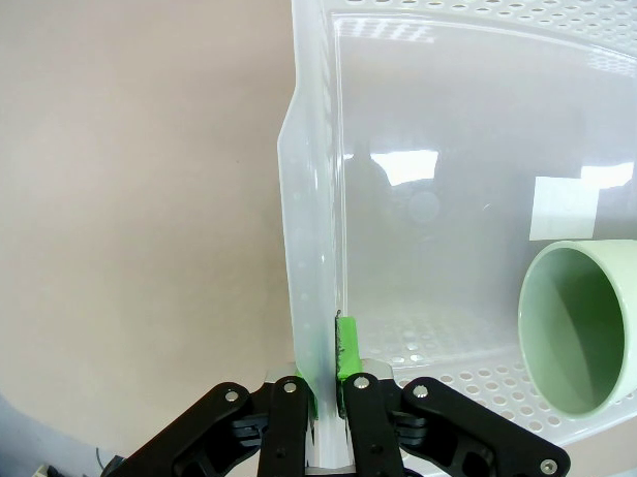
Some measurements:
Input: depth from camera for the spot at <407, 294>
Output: Approximately 22.1 cm
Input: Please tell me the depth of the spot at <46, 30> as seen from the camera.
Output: Approximately 19.4 cm
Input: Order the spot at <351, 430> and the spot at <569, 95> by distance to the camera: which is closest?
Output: The spot at <351, 430>
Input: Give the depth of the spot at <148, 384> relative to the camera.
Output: Approximately 28.1 cm
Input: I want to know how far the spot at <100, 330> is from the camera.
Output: Approximately 27.0 cm
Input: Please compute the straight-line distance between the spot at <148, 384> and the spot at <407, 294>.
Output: Approximately 22.7 cm
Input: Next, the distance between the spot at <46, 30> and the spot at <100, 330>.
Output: Approximately 24.6 cm
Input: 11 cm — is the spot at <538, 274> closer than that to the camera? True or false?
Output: False
